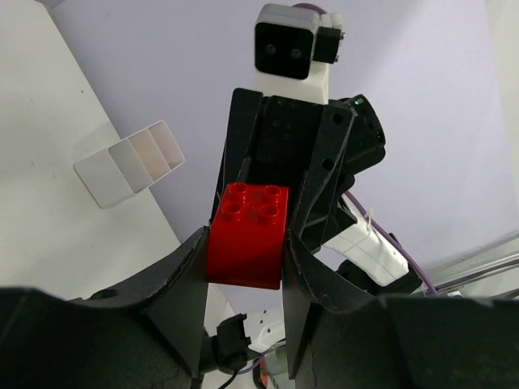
Q: Any idea how wide the red lego is (centimeters)?
A: Roughly 3cm
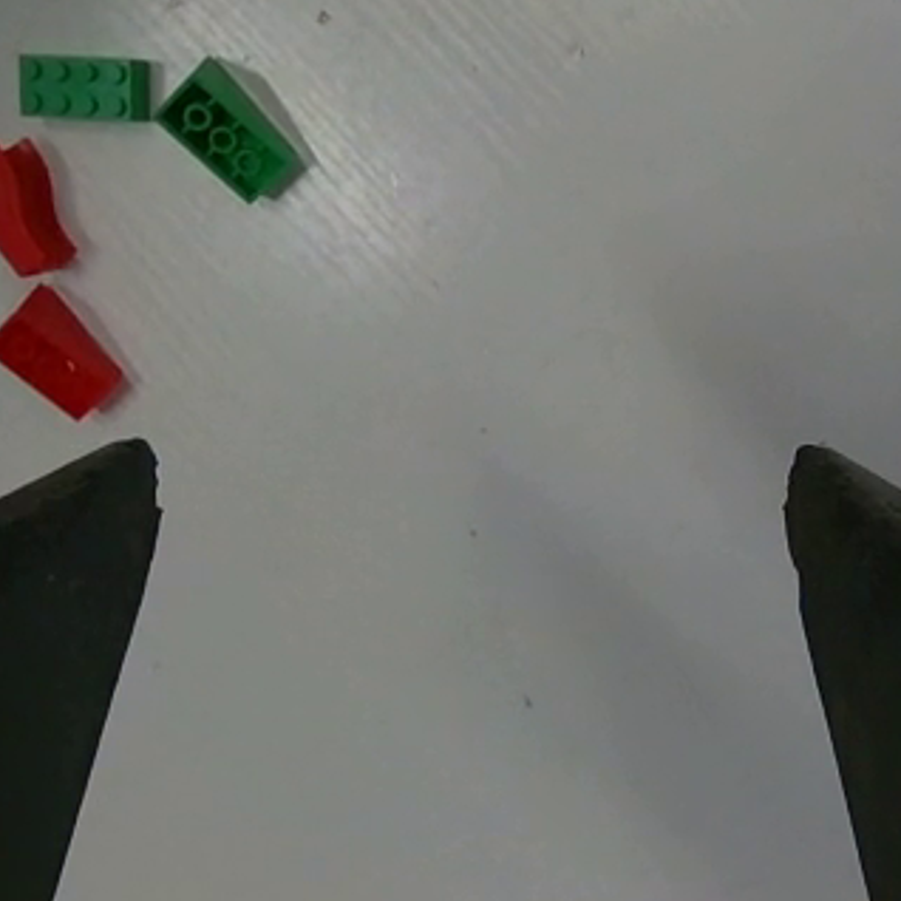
Q: Any idea how wide the green brick @ (216,123) is (centimeters)?
A: Roughly 2cm
